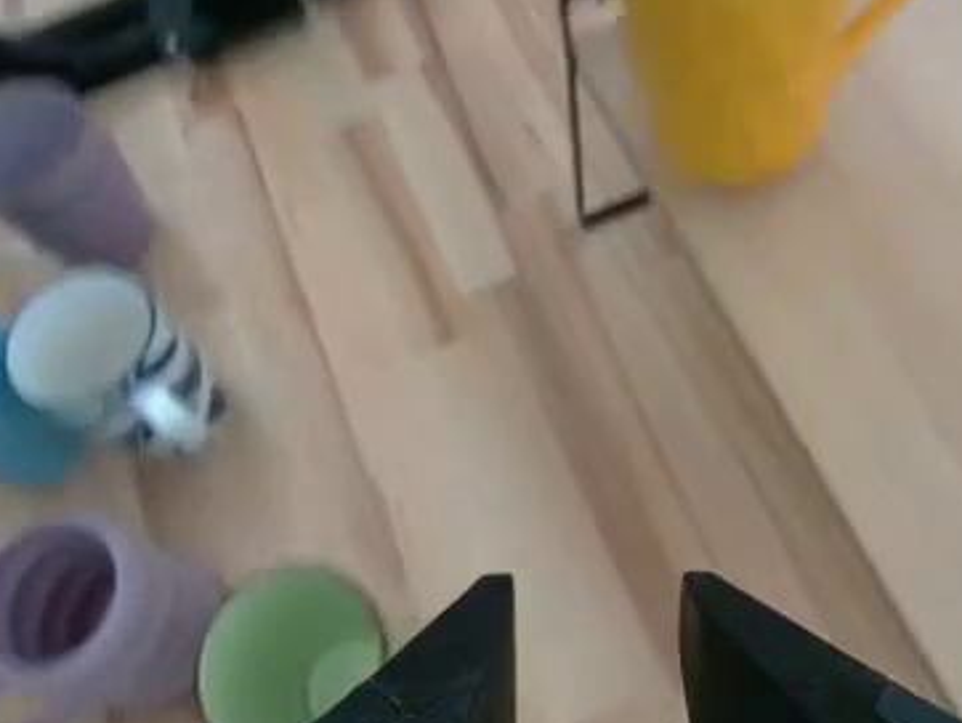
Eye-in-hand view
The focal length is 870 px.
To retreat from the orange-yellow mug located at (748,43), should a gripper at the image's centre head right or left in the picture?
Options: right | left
left

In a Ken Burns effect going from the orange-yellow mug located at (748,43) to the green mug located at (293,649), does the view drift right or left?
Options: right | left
left

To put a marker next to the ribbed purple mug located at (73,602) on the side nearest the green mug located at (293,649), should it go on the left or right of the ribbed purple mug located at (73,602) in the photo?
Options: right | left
right

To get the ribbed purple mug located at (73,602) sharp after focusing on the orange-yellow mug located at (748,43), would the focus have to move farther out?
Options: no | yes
yes

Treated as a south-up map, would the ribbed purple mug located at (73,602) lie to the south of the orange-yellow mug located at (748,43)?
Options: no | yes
no

